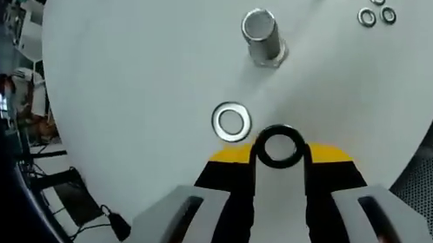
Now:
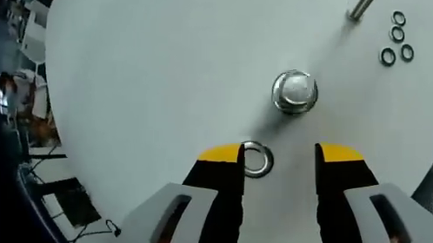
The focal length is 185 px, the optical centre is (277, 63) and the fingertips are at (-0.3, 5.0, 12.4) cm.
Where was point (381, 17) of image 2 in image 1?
out of view
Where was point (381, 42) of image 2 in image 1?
[360, 3]
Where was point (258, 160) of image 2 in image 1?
[236, 123]
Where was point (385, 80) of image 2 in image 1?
[365, 41]
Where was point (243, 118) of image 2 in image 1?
[224, 85]
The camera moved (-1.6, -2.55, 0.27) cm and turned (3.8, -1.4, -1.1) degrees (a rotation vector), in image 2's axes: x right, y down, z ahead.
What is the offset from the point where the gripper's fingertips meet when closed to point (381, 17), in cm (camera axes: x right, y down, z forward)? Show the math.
In image 1: out of view, so can't triangulate
Depth ≈ 16.8 cm
Right of the camera ≈ 11.0 cm
Down from the camera ≈ -4.8 cm
From the fingertips = (right, down, depth) - fingertips = (11.0, -4.8, 16.8) - (-0.3, 5.0, 12.4) = (11.3, -9.8, 4.4) cm
Is that point where the fingertips would close? no
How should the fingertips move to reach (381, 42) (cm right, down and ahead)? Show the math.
In image 1: (360, 3)
Lens distortion: too large to triangulate
Depth ≈ 16.2 cm
Right of the camera ≈ 10.3 cm
Down from the camera ≈ -2.1 cm
From the fingertips = (right, down, depth) - fingertips = (10.3, -2.1, 16.2) - (-0.3, 5.0, 12.4) = (10.6, -7.1, 3.8) cm
Is that point where the fingertips would close? no
